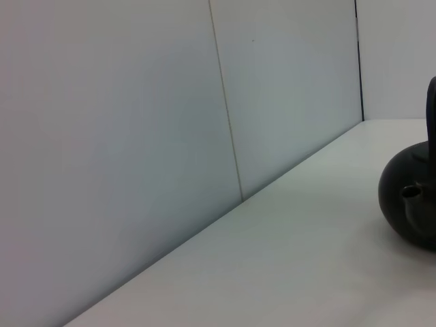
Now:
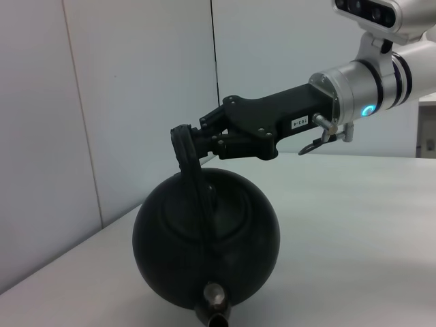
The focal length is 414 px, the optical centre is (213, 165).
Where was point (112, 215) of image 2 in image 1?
[251, 189]
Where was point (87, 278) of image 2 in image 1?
[236, 252]
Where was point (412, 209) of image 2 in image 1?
out of view
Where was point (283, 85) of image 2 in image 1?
out of view
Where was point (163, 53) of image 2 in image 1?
[300, 12]
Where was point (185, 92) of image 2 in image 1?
[323, 55]
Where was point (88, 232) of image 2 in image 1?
[229, 205]
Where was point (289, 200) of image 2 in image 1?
out of view
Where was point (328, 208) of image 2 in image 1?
out of view
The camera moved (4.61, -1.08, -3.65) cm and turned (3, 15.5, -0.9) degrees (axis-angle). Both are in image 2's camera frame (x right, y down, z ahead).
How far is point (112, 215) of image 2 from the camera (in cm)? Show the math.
In image 1: (251, 189)
Lens distortion: small
Without the rotation = (251, 189) rotated by (-3, -15.5, 0.9) degrees = (137, 211)
Shift in x = 137 - 112 = 25 px
Pixels from centre = 137 - 213 = -76 px
Depth = (focal length × move right - pixels from centre × move ahead) / shift = (414 × 4.61 - (-76) × (-3.65)) / 25 = (1908.54 - 277.4) / 25 = 1631.14 / 25 = 65.2 cm
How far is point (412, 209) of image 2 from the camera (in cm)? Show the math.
In image 1: out of view, so can't triangulate
Depth ≈ 57.3 cm
